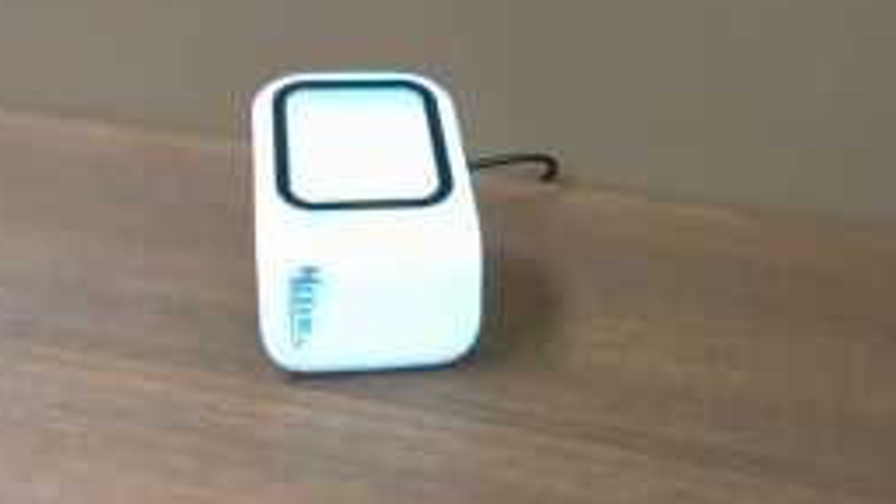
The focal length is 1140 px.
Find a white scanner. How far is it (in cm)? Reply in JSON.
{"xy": [369, 222], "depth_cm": 44.8}
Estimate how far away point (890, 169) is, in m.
0.606
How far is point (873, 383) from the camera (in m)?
0.477
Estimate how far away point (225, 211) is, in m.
0.587
